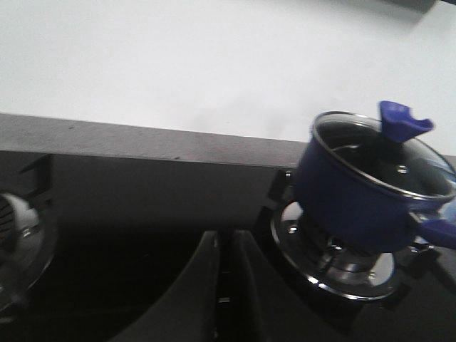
Prompt: In the direction the fingers point, how far is the pot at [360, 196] ahead of the jaws?
Response: Roughly 210mm

Prompt: For the next grasp on the blue handle, shift left or shift right?
Response: Right

Prompt: Give the horizontal offset in the image from the fingertips to the blue knob.
Response: 176mm to the right

Prompt: Is the blue knob beyond where the jaws end up after a 100mm advance along their pointing direction? Reply YES or NO.
Response: YES

Prompt: How far away along the pointing direction is the blue handle from the gripper fingertips?
Response: Roughly 172mm

Prompt: Tell me whether the pot is left or right of the end effector.
Response: Right

